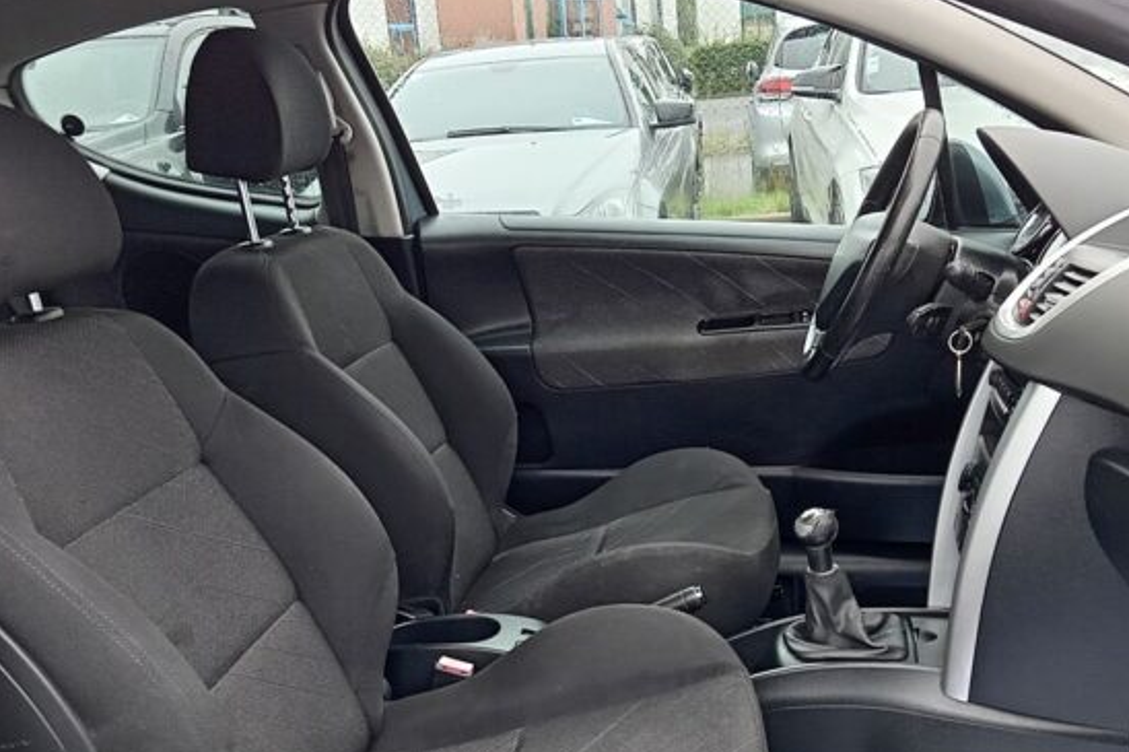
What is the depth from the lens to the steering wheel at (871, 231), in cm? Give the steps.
Edge pixels: (940, 113), (810, 377)
Real span across the line of sight ≈ 41.7 cm
Span in the image = √((940 − 810)² + (377 − 113)²) = 294 px
Focal length ≈ 1190 px
Distance = focal length × real span / span in the image = 1190 × 41.7 / 294 = 168.8 cm
